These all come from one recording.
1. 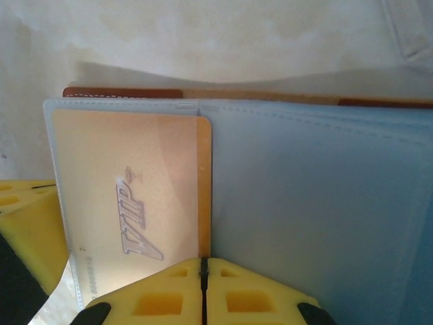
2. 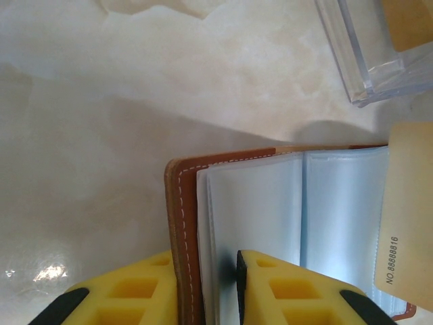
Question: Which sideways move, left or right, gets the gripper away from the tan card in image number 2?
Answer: left

